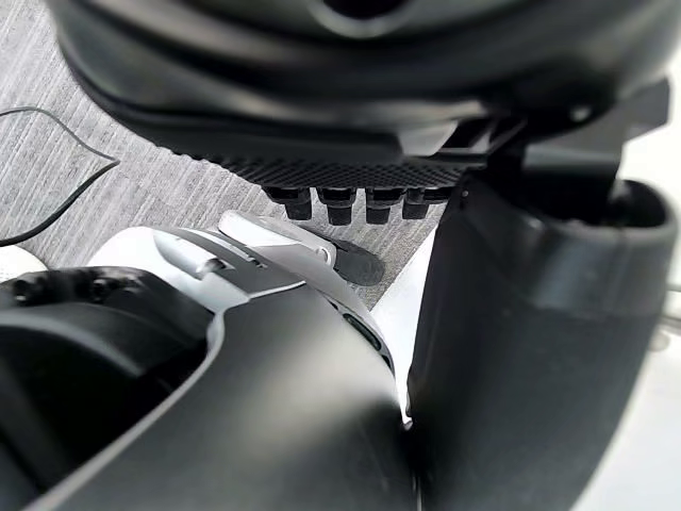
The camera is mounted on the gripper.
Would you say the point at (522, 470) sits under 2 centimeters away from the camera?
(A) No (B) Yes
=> (A)
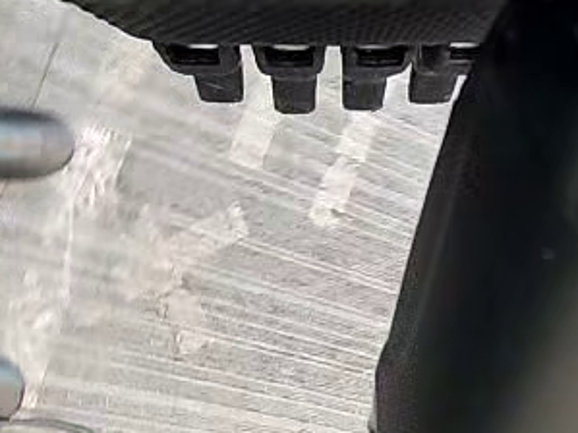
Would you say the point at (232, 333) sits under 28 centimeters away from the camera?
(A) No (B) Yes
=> (A)
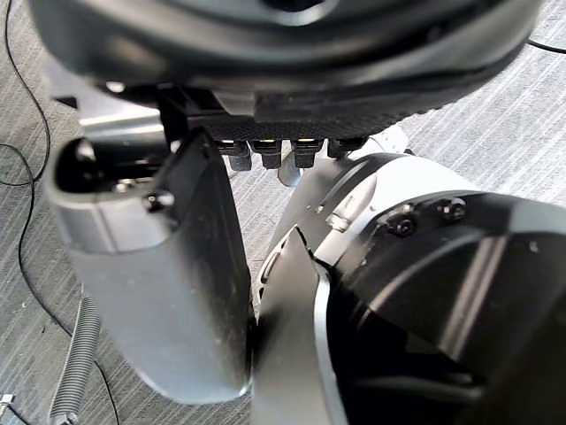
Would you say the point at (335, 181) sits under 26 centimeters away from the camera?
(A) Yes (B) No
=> (A)
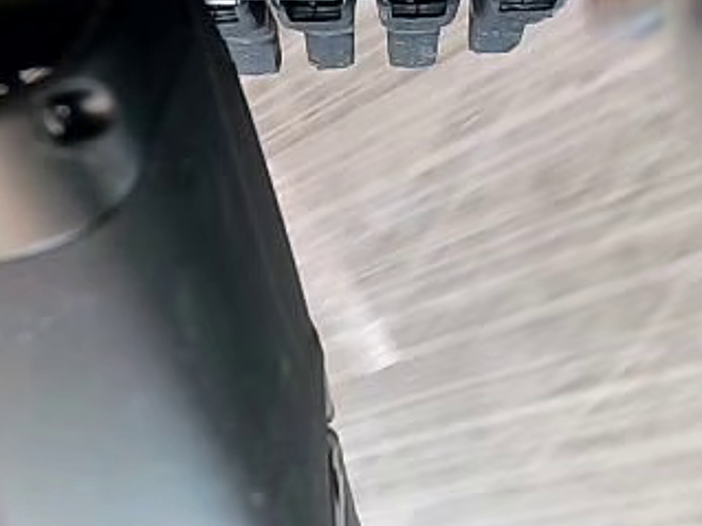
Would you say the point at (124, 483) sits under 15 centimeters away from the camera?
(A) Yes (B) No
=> (A)
